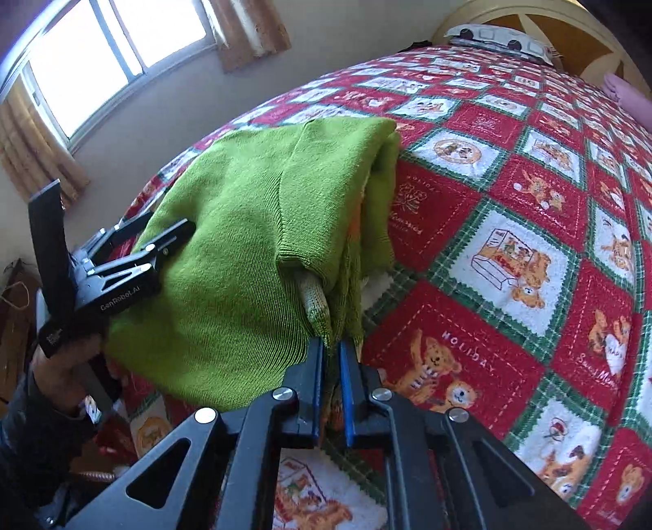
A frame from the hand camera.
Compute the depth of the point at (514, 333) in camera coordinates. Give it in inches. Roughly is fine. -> About 4 inches
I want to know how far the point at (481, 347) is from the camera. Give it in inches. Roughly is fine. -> About 4 inches
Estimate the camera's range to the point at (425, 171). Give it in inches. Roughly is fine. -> About 8 inches
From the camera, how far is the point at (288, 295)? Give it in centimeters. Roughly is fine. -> About 13 centimeters
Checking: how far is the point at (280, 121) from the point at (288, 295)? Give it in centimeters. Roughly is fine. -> About 36 centimeters
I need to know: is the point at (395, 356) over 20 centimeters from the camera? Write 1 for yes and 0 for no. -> 0
